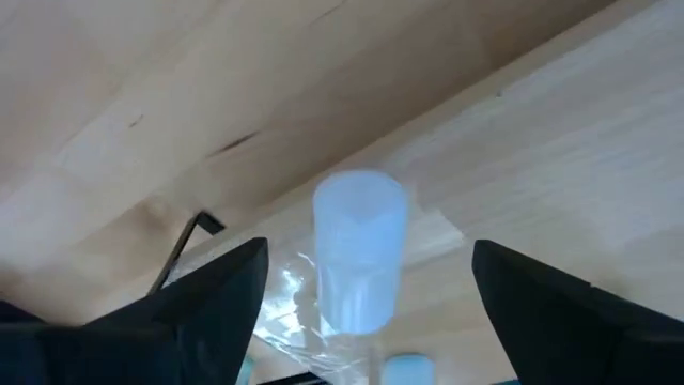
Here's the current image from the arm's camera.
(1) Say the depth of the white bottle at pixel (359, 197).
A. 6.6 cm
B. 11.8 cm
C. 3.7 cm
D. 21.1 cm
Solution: B
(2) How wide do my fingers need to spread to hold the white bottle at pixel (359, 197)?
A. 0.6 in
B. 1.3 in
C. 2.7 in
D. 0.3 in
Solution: B
